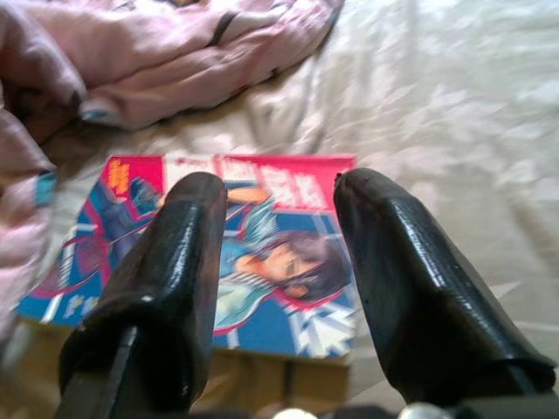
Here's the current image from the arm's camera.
Q: How far into the scene is the book at <261, 236>, counting from the camera (m)? Leave out the unit.
A: 0.237
Q: Has the surface at <265, 122> got more than 0.2 meters of space between it and the camera?
A: Yes.
Q: Give me the range from the camera to the surface at <237, 79>. (Unit: m) Leave out the unit.
A: 0.334
Q: Camera distance of the surface at <42, 204> (m)? Leave out the unit.
A: 0.272
Q: If you stretched a string from the surface at <441, 32> straight to the book at <261, 236>, how long would it be (m)? Leave out the unit.
A: 0.309
Q: Give me the range from the camera to the surface at <441, 32>. (Unit: m) Leave out the unit.
A: 0.370
Q: In terms of distance from the camera, does the surface at <426, 257> exceed the surface at <323, 188>?
A: No.
Q: How much distance separates the camera from the surface at <458, 147> (m)? Leave out the unit.
A: 0.273
